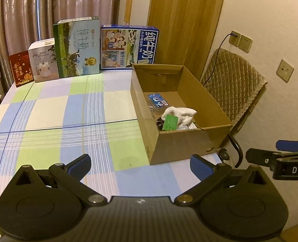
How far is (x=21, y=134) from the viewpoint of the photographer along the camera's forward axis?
1.218 ft

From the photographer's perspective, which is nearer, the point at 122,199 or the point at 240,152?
the point at 122,199

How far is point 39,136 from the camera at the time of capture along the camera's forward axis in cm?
38.8

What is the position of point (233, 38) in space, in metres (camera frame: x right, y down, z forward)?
(0.537, -0.507, 0.738)

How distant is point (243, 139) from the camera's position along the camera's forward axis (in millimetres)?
832

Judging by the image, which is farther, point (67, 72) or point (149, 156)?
point (67, 72)

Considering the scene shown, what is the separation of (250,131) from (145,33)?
31.82 inches

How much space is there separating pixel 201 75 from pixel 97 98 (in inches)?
33.88

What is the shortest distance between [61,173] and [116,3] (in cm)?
160.6

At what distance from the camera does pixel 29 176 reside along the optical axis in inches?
2.57

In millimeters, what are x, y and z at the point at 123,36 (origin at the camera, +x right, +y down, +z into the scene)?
(-114, -398, 625)

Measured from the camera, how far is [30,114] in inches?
17.24

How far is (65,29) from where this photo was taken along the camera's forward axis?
1.535ft

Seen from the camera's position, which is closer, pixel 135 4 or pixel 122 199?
pixel 122 199

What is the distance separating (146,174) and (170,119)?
0.151m

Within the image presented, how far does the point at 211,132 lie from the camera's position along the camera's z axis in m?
0.350

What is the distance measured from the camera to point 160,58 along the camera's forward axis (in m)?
0.885

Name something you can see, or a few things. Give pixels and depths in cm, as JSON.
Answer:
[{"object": "checked cloth", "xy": [67, 111], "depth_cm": 48.4}]
